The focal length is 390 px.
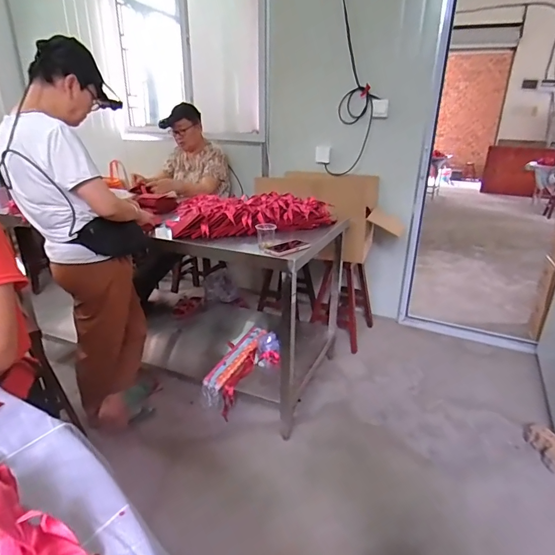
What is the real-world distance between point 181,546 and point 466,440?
3.817ft

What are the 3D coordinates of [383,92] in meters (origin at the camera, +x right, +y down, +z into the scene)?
(0.566, -0.976, 2.045)

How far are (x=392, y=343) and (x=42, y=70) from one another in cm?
207.1

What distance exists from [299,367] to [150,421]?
0.687 meters

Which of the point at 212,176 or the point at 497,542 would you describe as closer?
the point at 497,542

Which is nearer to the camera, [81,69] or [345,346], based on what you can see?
[81,69]

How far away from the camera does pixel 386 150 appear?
2.187m

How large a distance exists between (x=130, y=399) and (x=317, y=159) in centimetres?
164.2

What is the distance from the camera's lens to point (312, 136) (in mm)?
2308

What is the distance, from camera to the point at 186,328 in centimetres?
242.5

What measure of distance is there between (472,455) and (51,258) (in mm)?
1705

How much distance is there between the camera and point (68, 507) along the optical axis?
0.394 meters

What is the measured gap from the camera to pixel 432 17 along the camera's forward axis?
5.968ft

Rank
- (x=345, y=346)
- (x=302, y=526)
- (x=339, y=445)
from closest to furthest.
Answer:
(x=302, y=526), (x=339, y=445), (x=345, y=346)

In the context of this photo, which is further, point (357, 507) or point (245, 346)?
point (245, 346)

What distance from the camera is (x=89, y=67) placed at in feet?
4.142

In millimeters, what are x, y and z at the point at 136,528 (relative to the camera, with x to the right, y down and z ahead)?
(-134, 240, 376)

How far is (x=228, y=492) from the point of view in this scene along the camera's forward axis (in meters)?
1.165

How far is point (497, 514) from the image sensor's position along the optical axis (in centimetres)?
127.4

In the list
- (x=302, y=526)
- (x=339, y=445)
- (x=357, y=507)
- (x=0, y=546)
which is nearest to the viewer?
(x=0, y=546)

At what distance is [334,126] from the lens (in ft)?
7.324

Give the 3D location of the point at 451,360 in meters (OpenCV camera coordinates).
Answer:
(1.030, 0.492, 2.251)

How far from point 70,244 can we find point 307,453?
119.3 cm
